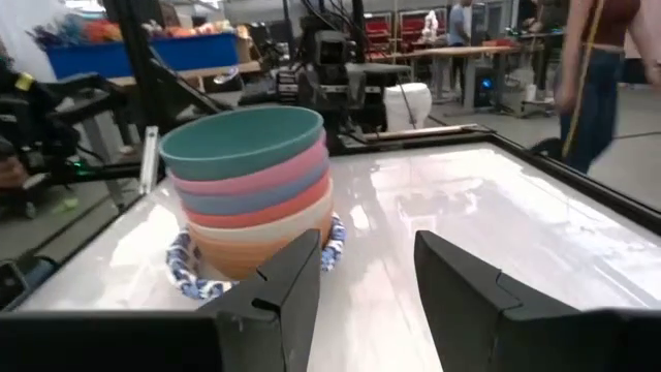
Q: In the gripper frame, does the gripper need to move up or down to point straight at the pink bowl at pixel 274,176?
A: down
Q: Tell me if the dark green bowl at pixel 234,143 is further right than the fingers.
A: nope
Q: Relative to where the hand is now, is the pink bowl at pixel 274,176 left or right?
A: left
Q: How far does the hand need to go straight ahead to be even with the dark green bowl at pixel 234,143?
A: about 28 centimeters
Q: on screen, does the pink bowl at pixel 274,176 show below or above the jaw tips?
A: above
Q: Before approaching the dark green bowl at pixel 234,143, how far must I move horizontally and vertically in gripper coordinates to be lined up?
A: left 12 centimeters; down 3 centimeters
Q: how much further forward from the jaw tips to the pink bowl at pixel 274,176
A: about 16 centimeters
